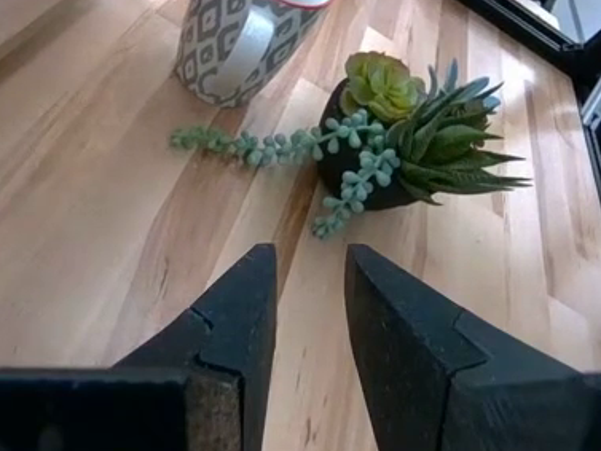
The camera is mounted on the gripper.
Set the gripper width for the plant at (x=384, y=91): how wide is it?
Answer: About 2.1 in.
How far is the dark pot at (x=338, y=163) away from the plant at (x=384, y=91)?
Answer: About 2.2 in.
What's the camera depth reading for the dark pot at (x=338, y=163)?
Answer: About 13.5 in.
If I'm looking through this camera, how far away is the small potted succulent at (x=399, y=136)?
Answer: About 12.6 in.
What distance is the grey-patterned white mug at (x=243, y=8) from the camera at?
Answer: About 11.7 in.
